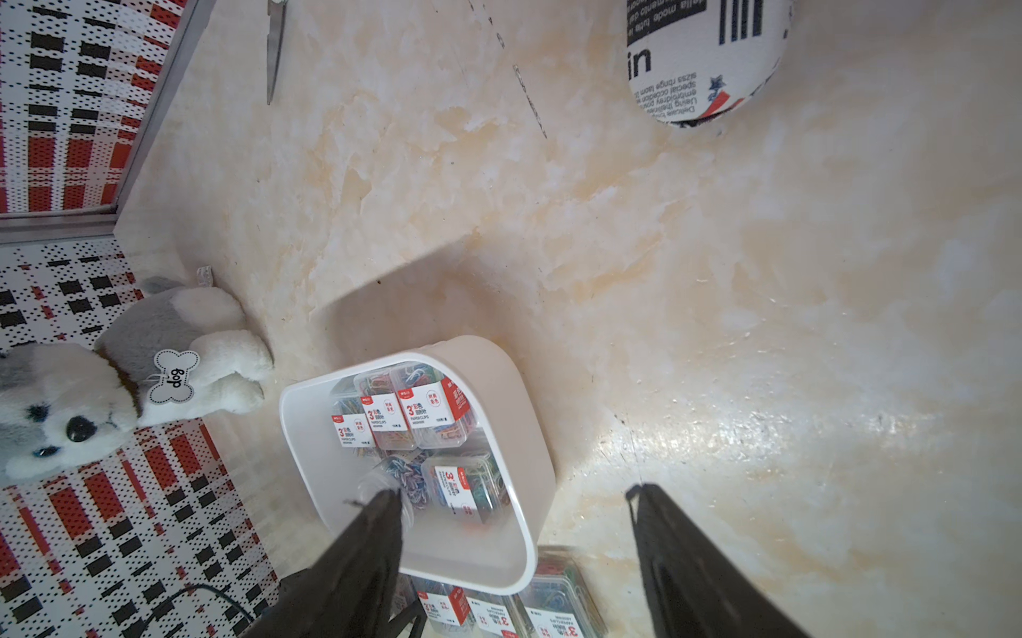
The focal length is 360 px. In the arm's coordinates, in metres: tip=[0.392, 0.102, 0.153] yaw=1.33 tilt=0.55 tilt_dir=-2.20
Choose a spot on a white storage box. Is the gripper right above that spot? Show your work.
White storage box: pixel (484, 559)
Going straight down, the gripper lands at: (635, 347)
Offset right in the picture ≈ -0.085 m
Offset up in the picture ≈ -0.157 m
Picture right, in the arm's axes = (cos(yaw), sin(yaw)) = (cos(1.33), sin(1.33)) = (0.238, 0.971)
Picture up, in the arm's axes = (-sin(yaw), cos(yaw)) = (-0.971, 0.238)
Move = offset right · picture right + offset up · picture up = -0.085 · (0.238, 0.971) + (-0.157) · (-0.971, 0.238) = (0.132, -0.120) m
Target = tip + move = (0.392, 0.102) + (0.132, -0.120) = (0.524, -0.018) m
Length of the move = √(0.132² + (-0.120)²) = 0.178 m
Lined up (within 0.02 m)? 0.178 ≥ 0.02, so no
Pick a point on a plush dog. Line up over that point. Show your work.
Plush dog: pixel (90, 415)
Going straight down, the gripper lands at: (635, 347)
Offset right in the picture ≈ -0.423 m
Offset up in the picture ≈ -0.088 m
Picture right, in the arm's axes = (cos(yaw), sin(yaw)) = (cos(1.33), sin(1.33)) = (0.238, 0.971)
Picture up, in the arm's axes = (-sin(yaw), cos(yaw)) = (-0.971, 0.238)
Move = offset right · picture right + offset up · picture up = -0.423 · (0.238, 0.971) + (-0.088) · (-0.971, 0.238) = (-0.015, -0.432) m
Target = tip + move = (0.392, 0.102) + (-0.015, -0.432) = (0.377, -0.330) m
Length of the move = √((-0.015)² + (-0.432)²) = 0.432 m
Lined up before the move (within 0.02 m)? 0.432 ≥ 0.02, so no
